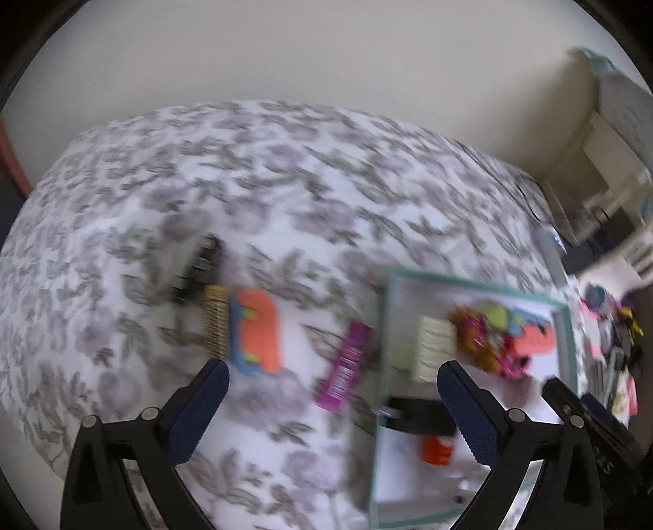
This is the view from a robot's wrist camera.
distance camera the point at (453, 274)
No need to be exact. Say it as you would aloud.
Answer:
Twenty-six centimetres.
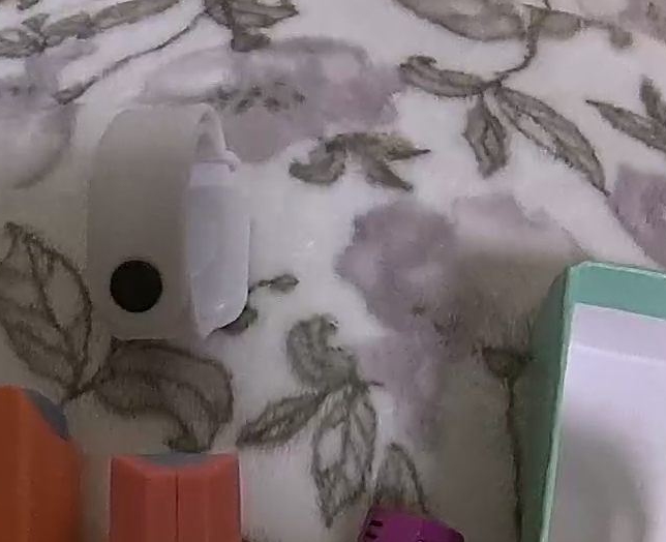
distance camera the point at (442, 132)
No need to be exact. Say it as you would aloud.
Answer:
Eighteen centimetres.
